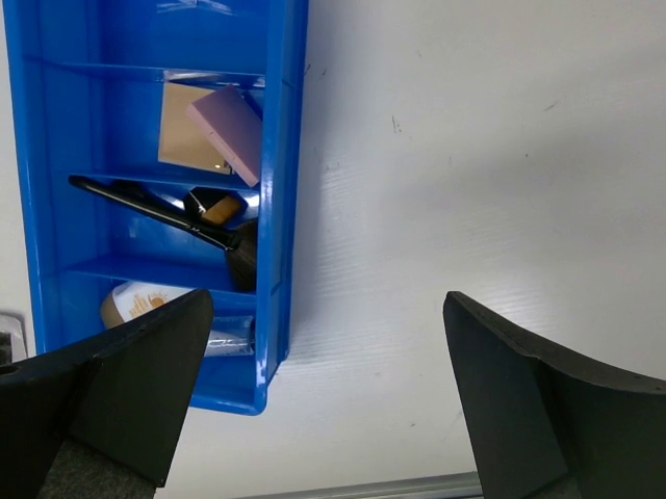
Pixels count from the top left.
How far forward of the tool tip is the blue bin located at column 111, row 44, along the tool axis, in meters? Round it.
The blue bin located at column 111, row 44: 0.28 metres.
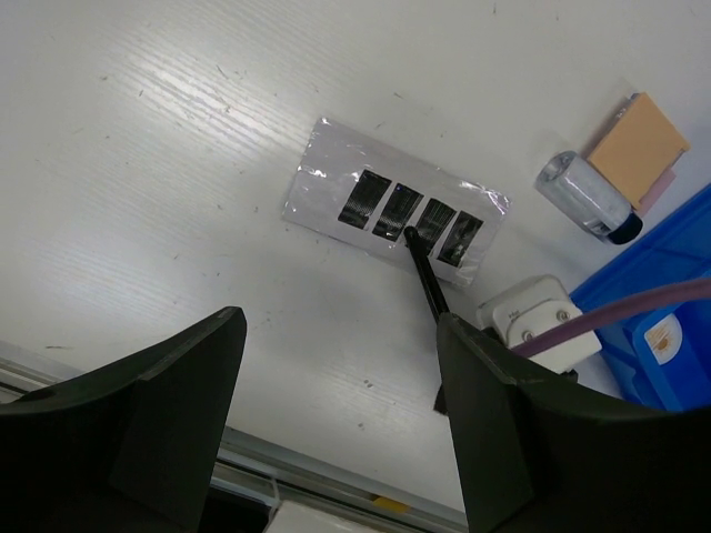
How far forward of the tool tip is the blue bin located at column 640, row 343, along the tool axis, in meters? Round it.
The blue bin located at column 640, row 343: 0.08 metres.
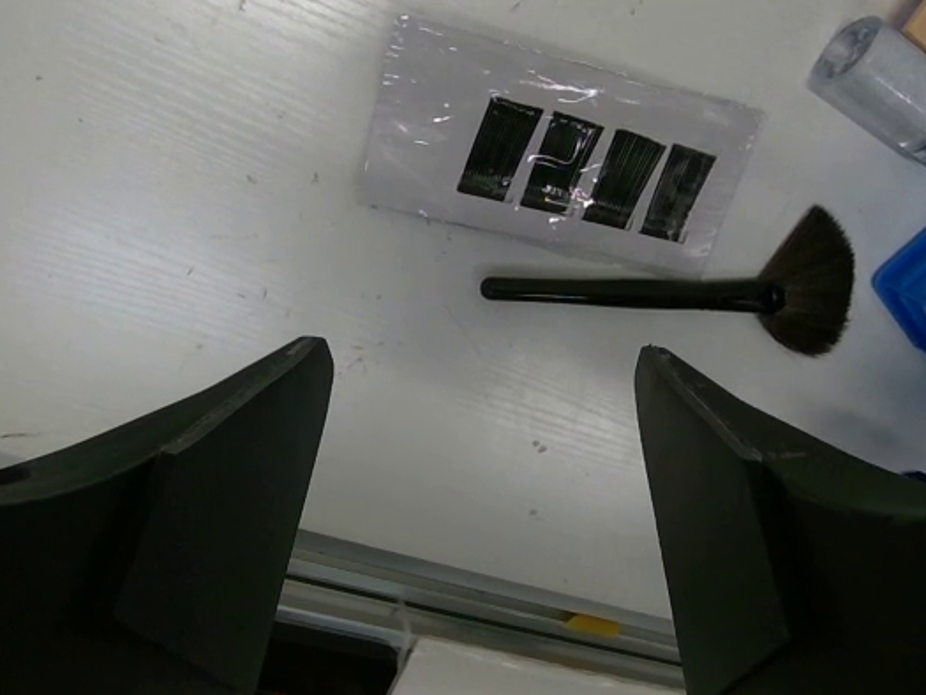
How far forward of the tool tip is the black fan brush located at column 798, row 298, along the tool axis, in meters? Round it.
The black fan brush located at column 798, row 298: 0.13 metres.
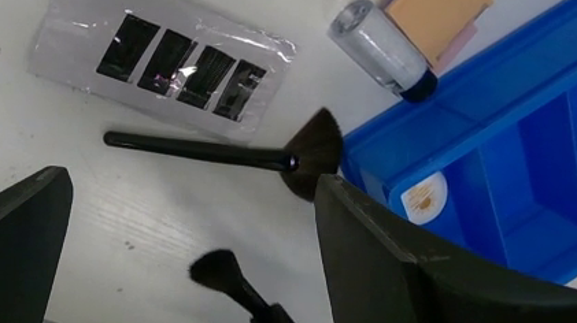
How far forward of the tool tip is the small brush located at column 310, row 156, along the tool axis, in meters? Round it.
The small brush located at column 310, row 156: 0.17 metres.
